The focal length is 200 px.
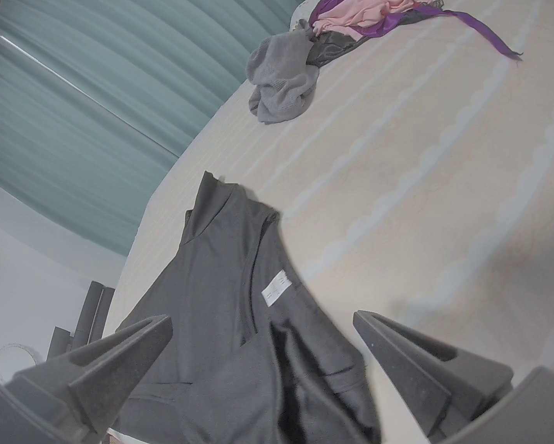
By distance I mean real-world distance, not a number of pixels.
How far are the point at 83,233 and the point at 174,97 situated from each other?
203.1cm

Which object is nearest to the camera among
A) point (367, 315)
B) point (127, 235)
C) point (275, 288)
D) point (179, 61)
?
point (367, 315)

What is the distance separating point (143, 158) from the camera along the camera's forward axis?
58.30 inches

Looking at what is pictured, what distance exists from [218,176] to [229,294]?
0.310m

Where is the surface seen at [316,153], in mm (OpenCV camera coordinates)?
(51, -86, 247)

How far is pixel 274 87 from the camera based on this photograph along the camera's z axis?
0.311 m

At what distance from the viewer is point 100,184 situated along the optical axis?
152.2cm

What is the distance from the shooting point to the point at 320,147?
0.247 m

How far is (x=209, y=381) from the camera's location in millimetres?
162

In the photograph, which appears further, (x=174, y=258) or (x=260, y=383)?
(x=174, y=258)

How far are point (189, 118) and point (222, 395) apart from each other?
1.689m

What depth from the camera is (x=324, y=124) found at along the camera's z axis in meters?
0.265

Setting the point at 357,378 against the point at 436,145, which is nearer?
the point at 357,378

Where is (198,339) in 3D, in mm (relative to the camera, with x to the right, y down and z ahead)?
(-96, 149, 221)

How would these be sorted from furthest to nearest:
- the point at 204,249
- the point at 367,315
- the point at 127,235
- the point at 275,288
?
the point at 127,235 → the point at 204,249 → the point at 275,288 → the point at 367,315

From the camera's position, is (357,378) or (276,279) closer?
(357,378)

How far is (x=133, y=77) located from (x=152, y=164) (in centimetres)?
75.4

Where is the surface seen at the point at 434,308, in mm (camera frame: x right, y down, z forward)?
(98, 53, 102)

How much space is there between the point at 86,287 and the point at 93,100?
1.980 meters

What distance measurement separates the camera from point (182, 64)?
1090 millimetres

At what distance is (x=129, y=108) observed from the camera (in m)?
1.175

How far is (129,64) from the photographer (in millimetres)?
959

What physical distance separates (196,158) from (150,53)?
3.501 ft
